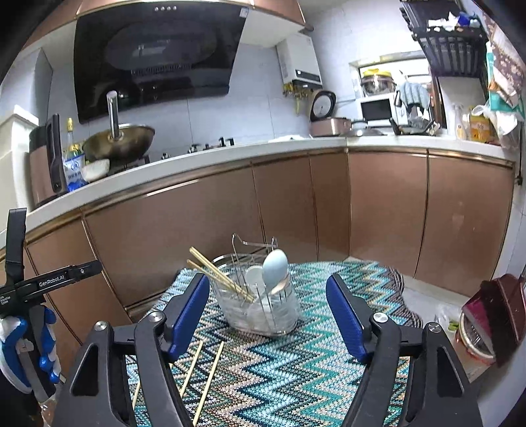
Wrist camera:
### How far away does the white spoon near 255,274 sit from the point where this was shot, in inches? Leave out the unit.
12.3

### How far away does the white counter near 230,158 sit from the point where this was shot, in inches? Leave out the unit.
23.9

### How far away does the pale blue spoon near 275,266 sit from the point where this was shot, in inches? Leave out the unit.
10.5

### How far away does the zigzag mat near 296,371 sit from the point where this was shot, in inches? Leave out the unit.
9.8

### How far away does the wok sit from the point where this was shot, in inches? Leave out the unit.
20.0

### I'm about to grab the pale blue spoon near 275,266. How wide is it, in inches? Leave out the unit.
1.7

